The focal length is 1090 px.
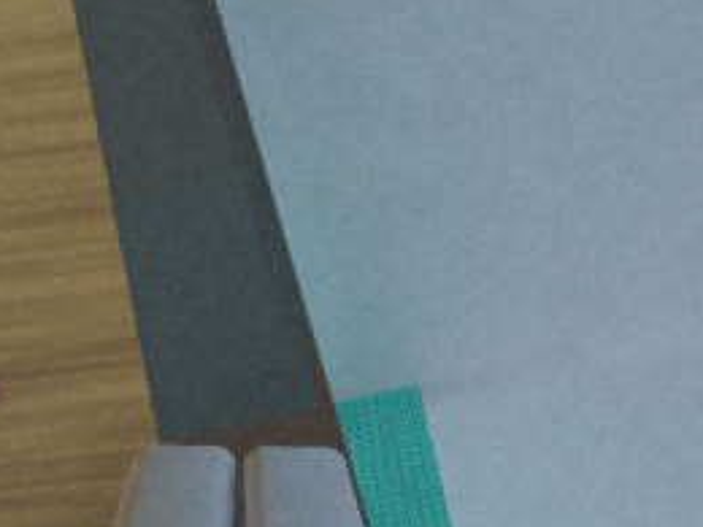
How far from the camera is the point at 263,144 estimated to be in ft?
2.820

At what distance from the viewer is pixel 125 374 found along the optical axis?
21.3cm

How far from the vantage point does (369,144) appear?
86.6cm

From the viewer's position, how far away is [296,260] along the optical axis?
2.971 feet

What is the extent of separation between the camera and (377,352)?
948 mm

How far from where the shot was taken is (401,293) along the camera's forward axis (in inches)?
36.41
